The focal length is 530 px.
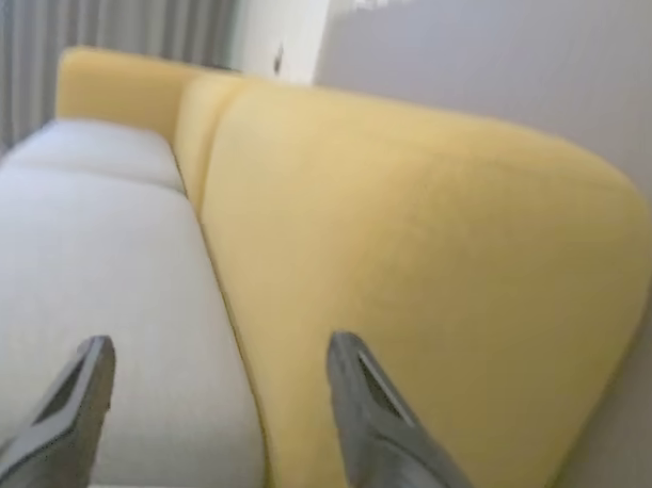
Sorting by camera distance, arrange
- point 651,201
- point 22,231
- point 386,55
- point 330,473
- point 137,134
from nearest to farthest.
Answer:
point 330,473 → point 651,201 → point 22,231 → point 386,55 → point 137,134

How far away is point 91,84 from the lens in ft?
7.950

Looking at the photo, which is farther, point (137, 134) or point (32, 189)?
point (137, 134)

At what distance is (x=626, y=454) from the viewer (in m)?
0.574

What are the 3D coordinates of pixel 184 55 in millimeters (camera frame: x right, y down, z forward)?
(-885, -1175, 3315)

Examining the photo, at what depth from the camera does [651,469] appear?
21.73 inches

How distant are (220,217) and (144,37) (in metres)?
2.534

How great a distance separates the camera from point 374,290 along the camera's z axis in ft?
1.598

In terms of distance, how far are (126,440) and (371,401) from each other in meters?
0.469

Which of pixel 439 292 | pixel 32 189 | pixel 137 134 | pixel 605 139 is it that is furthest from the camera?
pixel 137 134

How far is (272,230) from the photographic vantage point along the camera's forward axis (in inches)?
29.06

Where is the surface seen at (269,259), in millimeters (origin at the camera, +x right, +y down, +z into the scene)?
(-78, 21, 729)

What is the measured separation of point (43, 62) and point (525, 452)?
3395mm

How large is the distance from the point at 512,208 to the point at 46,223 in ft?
2.532

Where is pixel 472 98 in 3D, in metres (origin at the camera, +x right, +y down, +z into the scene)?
(0.228, -0.232, 0.947)

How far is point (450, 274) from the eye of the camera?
0.476 metres

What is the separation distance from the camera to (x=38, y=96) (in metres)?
3.089

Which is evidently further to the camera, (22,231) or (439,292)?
(22,231)

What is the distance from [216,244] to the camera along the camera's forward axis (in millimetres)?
1136

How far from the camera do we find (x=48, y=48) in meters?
3.037

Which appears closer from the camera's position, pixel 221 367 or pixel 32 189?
pixel 221 367

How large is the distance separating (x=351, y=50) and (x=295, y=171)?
0.884 metres

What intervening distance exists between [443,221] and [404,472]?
0.411 m
